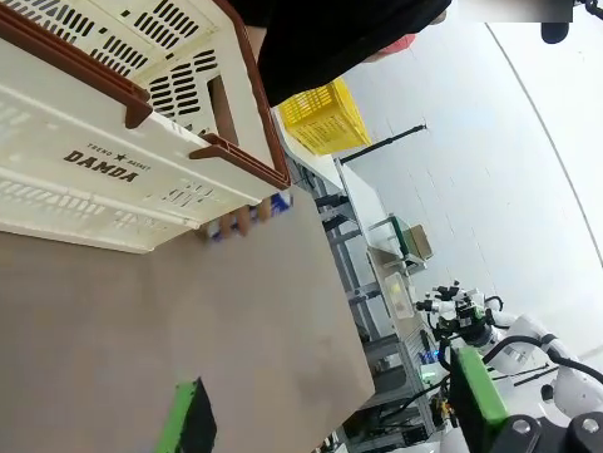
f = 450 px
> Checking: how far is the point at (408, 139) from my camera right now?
15.1 feet
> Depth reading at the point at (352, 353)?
3.7 feet
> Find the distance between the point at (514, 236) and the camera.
13.3 feet
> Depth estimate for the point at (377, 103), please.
15.6 feet
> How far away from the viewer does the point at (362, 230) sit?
9.0 feet
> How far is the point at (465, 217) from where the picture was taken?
14.1 feet
